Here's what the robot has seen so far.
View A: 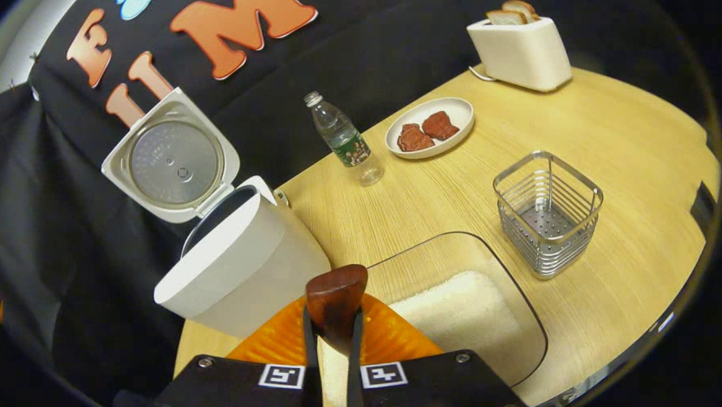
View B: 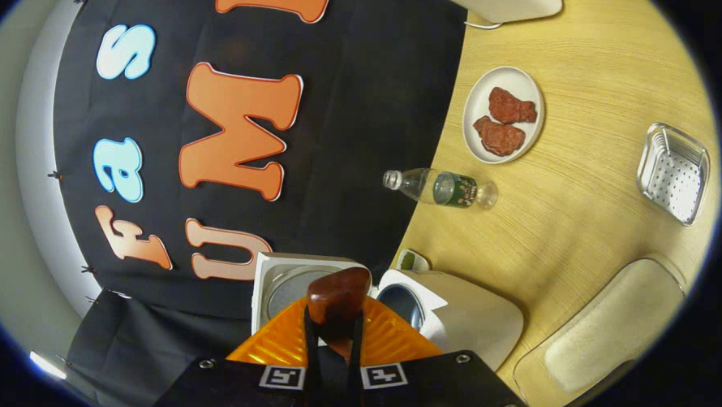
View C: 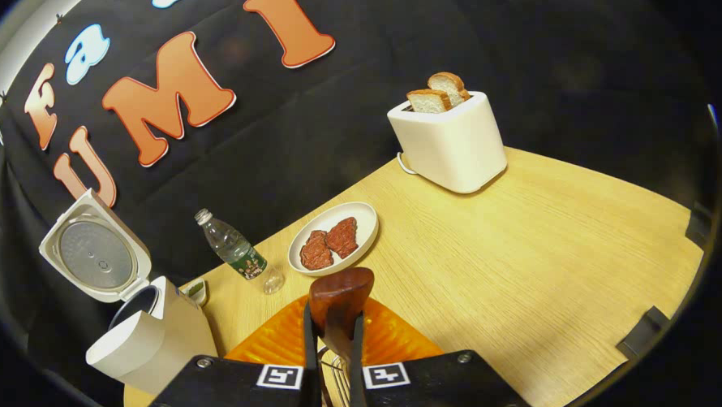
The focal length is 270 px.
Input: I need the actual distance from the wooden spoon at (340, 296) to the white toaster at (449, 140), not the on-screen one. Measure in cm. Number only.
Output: 33.0
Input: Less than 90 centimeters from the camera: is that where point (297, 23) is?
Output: Yep.
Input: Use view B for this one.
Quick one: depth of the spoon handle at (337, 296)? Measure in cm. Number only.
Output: 10.3
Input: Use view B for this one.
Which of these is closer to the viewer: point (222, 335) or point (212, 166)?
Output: point (212, 166)
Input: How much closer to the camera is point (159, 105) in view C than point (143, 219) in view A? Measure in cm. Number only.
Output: 29.3
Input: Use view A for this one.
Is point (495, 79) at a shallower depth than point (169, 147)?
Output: Nope.
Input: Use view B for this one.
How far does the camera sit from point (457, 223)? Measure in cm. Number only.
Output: 58.0
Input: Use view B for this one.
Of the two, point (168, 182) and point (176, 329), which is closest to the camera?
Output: point (168, 182)
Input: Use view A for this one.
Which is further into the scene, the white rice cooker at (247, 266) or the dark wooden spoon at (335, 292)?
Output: white rice cooker
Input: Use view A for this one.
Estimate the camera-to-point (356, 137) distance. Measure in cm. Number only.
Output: 46.3
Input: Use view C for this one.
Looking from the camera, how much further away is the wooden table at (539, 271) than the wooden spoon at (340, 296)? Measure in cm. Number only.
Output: 14.5
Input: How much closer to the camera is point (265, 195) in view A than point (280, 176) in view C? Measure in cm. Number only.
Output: 34.3
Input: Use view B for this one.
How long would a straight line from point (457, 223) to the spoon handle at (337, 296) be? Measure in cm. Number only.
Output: 53.2
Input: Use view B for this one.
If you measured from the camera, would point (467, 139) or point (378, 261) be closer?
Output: point (467, 139)
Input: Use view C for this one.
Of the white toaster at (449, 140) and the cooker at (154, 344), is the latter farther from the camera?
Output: Nope.
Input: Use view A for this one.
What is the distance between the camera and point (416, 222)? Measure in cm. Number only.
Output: 39.0
